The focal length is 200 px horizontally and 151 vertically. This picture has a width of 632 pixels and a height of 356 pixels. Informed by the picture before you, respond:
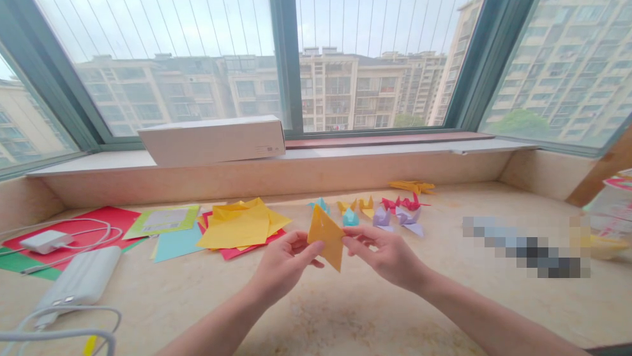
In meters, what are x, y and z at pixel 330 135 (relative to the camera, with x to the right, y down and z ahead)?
(0.059, -0.232, 0.854)

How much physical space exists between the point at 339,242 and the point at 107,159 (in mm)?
887

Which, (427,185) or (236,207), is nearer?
(236,207)

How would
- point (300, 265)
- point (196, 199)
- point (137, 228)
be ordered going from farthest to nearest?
point (196, 199) > point (137, 228) > point (300, 265)

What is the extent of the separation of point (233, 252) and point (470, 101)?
112.8 cm

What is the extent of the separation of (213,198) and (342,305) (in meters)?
0.543

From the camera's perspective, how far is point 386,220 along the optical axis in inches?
18.96

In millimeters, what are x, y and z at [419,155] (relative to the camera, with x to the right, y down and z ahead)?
(330, -93, 671)

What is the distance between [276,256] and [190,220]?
15.03 inches

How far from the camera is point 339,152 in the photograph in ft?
2.149

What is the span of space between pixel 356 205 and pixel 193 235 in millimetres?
412

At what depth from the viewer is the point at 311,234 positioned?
0.980 ft

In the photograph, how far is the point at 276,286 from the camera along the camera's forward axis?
239 millimetres

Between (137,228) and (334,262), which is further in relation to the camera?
(137,228)

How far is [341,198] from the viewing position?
0.659 metres

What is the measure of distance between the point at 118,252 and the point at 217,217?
20.4 cm

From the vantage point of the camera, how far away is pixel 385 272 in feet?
0.844

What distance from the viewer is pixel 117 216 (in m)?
0.559

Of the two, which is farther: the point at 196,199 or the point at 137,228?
the point at 196,199

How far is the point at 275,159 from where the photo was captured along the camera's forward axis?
602mm

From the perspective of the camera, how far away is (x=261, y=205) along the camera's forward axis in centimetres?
55.6

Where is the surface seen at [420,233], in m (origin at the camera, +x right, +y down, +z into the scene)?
(0.233, 0.165, 0.458)

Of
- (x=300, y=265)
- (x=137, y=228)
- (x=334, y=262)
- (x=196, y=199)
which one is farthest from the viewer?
(x=196, y=199)
